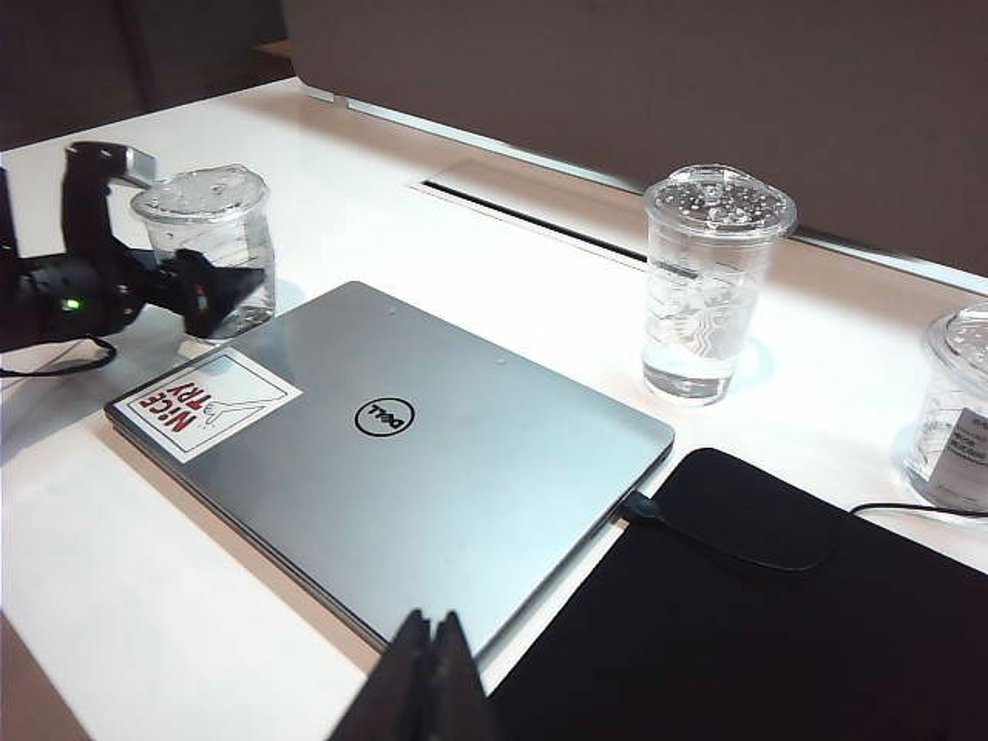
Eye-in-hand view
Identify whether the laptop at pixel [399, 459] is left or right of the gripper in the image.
left
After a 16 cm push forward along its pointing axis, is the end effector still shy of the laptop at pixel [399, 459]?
yes
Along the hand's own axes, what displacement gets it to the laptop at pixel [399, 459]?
left 6.3 cm / down 19.9 cm / forward 28.4 cm
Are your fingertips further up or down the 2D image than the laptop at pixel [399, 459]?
down
